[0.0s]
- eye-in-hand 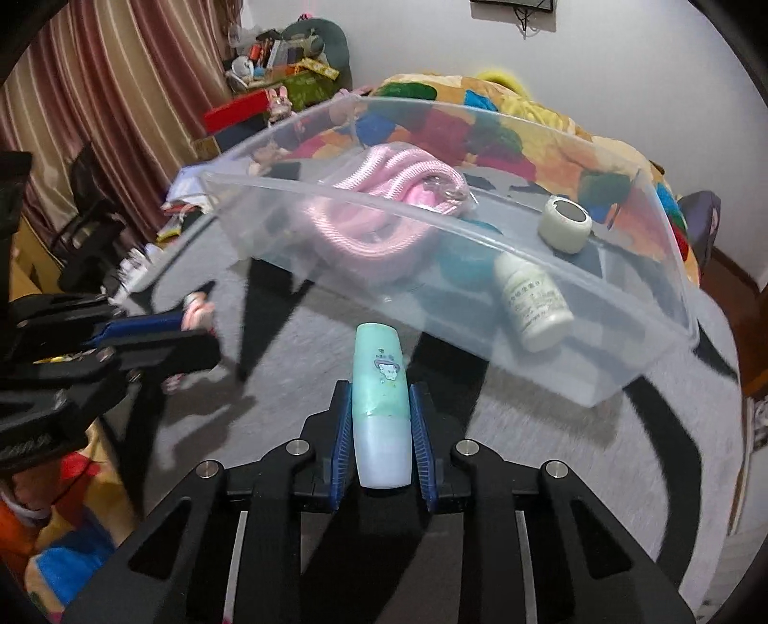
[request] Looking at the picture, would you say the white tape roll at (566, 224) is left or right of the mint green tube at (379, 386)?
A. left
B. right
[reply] B
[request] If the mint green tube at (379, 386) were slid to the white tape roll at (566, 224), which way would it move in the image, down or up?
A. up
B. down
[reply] A
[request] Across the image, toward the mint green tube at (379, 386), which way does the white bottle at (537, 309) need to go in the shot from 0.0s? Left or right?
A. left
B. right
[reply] A
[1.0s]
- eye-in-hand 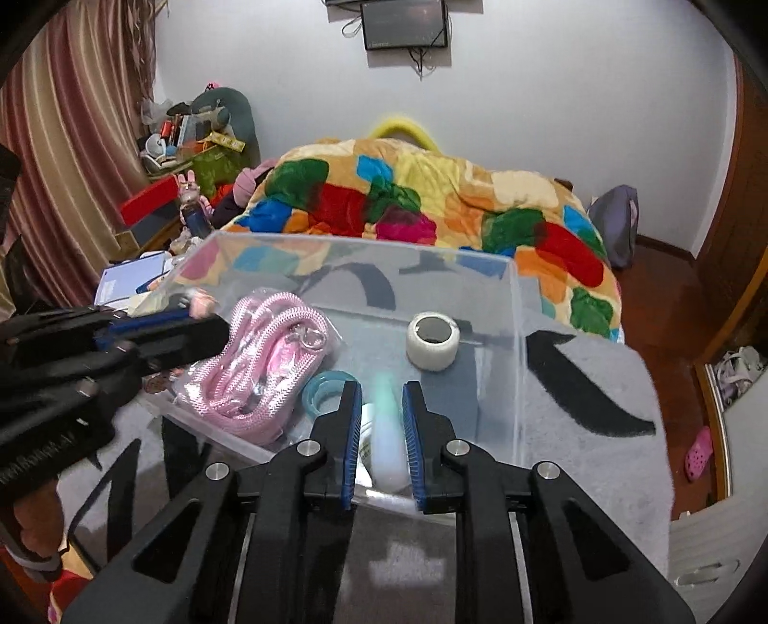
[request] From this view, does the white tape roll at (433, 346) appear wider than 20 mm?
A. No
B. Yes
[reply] B
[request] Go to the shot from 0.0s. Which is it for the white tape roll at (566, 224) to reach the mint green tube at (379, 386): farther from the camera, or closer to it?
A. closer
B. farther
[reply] A
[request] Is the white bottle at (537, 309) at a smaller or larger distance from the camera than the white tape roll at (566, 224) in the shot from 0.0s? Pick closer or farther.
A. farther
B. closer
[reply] B
